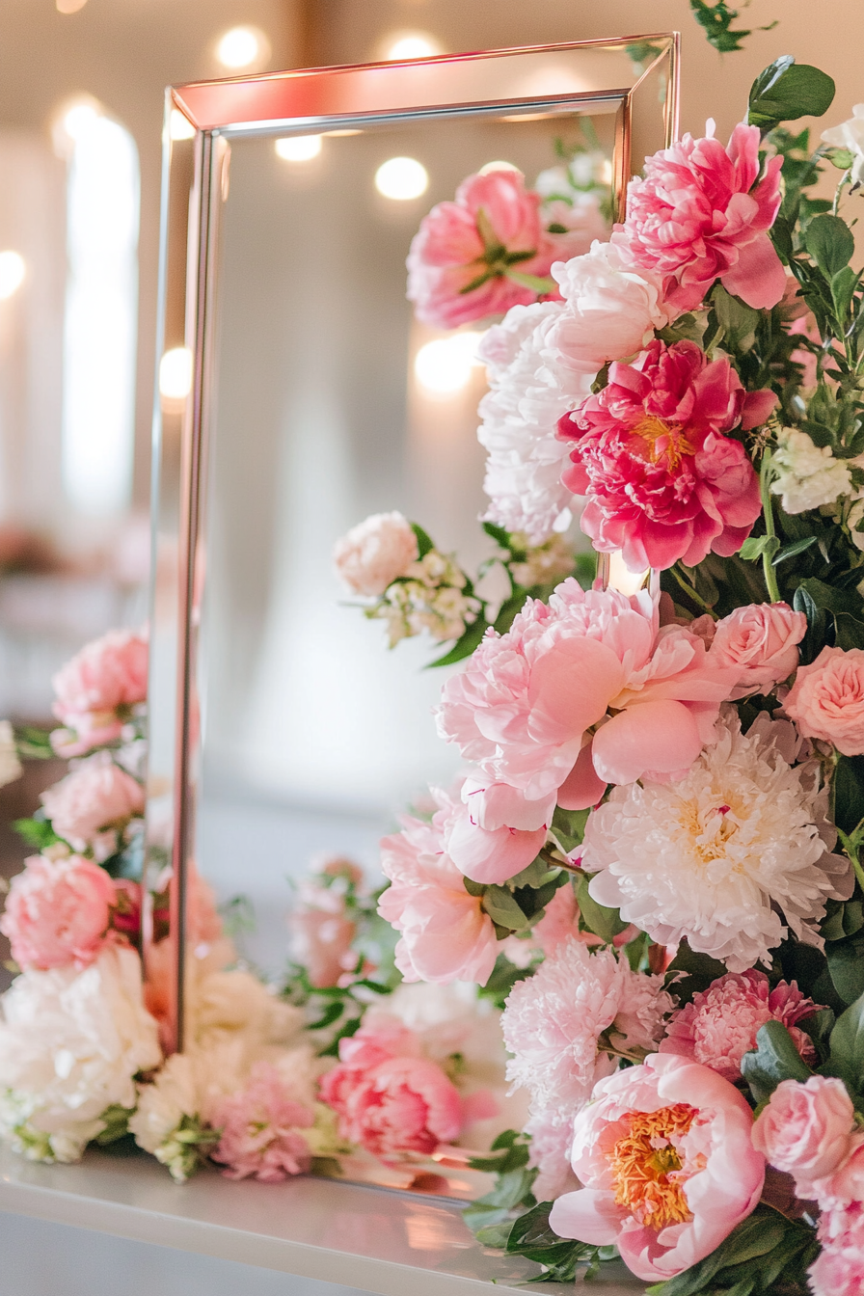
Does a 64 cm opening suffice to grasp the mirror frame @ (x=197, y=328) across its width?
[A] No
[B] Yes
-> B
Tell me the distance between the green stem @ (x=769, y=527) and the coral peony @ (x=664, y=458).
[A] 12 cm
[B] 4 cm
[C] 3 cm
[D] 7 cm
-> D
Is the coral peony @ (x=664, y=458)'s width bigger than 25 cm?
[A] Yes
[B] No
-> B
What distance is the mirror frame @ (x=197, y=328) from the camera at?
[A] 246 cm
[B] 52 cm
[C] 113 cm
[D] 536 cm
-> C
